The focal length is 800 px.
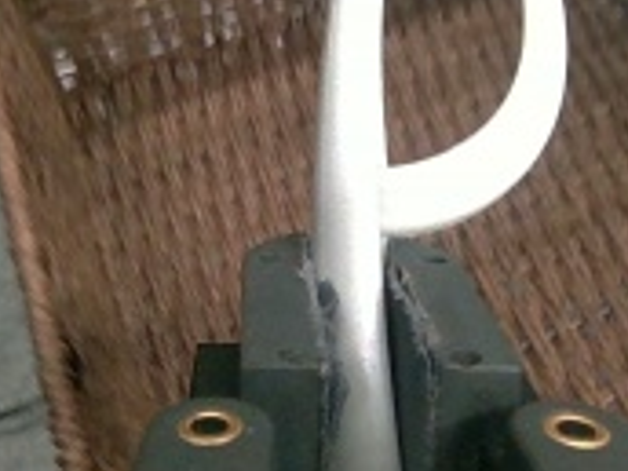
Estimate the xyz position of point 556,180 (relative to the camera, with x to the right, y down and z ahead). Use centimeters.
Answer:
(9.5, -2.1, 31.6)

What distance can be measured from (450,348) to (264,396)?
0.02 meters

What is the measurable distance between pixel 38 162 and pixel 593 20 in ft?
0.82

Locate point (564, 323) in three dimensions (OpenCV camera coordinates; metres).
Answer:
(0.089, 0.031, 0.287)

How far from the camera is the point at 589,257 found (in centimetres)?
29.9

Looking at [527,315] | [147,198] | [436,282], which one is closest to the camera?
[436,282]

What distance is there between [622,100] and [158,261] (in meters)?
0.20

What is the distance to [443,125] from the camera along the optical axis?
333 mm

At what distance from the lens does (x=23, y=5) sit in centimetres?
30.4

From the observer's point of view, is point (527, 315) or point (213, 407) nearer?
point (213, 407)

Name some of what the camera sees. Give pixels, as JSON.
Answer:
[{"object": "held hanger", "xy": [359, 180]}]

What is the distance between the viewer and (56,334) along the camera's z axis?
0.541 feet

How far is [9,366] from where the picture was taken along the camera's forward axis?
1051mm

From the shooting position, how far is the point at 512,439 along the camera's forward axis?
72 mm

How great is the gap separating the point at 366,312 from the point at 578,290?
8.53 inches

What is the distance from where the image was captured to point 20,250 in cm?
17.5

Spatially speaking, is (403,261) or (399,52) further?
(399,52)

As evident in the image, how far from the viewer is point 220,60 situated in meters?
0.36
